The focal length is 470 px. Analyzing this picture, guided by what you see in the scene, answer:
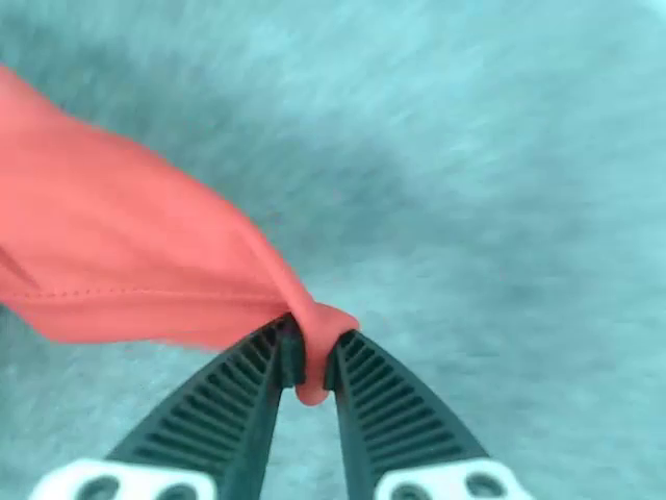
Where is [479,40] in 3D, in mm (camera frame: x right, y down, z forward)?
(80, -123, 275)

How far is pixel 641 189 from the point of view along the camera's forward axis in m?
0.294

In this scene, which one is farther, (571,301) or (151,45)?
(571,301)

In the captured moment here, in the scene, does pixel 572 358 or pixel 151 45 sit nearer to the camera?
pixel 151 45

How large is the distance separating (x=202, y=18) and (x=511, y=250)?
0.220 m

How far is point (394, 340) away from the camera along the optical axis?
0.908ft

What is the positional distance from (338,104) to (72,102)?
141 millimetres

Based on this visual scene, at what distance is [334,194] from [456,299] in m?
0.096

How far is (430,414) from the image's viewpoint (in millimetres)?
95

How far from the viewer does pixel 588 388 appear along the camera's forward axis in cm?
29.5

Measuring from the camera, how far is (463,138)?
277mm

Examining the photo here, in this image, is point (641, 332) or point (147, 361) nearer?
point (147, 361)

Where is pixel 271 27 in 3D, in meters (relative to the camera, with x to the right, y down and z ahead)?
(-0.039, -0.123, 0.259)

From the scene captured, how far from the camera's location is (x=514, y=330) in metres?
0.287

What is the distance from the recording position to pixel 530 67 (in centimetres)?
28.0

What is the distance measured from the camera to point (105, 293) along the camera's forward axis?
0.525 feet

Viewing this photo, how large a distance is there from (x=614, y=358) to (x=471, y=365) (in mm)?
94

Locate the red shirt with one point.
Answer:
(114, 261)
